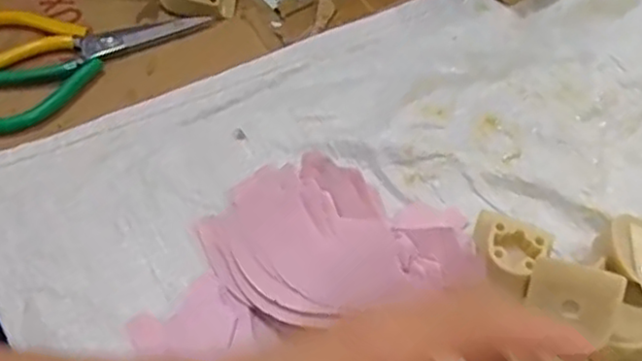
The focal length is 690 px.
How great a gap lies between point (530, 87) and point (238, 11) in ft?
0.712

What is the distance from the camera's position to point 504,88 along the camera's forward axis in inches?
18.34

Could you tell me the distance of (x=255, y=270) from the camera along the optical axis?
398mm

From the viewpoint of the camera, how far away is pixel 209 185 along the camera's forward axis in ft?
1.439

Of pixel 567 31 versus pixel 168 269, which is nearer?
pixel 168 269

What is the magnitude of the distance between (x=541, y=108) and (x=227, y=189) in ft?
0.693

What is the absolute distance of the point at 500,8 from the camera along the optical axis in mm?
528

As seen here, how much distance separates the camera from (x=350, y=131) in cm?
46.2

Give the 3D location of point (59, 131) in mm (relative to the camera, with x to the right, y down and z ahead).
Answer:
(-174, -33, 448)

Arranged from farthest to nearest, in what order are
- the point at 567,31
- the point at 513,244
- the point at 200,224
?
1. the point at 567,31
2. the point at 200,224
3. the point at 513,244

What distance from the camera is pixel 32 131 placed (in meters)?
0.445

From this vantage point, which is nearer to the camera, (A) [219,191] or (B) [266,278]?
(B) [266,278]

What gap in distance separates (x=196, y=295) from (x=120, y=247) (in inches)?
2.32

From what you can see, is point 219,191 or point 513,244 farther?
point 219,191

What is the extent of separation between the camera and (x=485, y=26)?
517 millimetres

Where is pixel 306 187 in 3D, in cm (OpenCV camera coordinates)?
(-0.9, 0.4, 40.7)

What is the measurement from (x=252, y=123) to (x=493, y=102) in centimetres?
16.1

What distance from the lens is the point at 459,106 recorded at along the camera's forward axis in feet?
1.523

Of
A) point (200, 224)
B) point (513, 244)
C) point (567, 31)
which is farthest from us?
point (567, 31)

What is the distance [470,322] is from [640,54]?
12.72 inches

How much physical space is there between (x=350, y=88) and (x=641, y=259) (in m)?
0.208

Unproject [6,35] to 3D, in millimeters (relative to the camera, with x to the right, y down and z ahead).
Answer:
(-231, -106, 488)

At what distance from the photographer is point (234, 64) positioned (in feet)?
1.611
